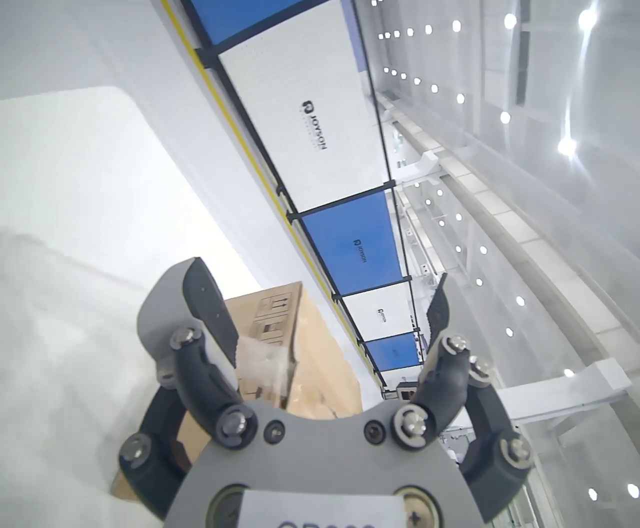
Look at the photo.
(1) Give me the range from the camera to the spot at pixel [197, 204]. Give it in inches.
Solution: Approximately 15.9 inches
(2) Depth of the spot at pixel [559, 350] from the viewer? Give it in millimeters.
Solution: Approximately 5827 millimeters
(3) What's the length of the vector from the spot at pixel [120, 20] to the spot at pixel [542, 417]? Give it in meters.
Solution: Approximately 8.486 meters
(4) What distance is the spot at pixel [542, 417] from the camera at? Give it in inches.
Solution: Approximately 195.2 inches
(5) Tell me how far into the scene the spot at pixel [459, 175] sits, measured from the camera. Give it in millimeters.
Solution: Approximately 8840 millimeters
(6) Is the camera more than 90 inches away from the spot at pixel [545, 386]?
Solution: Yes
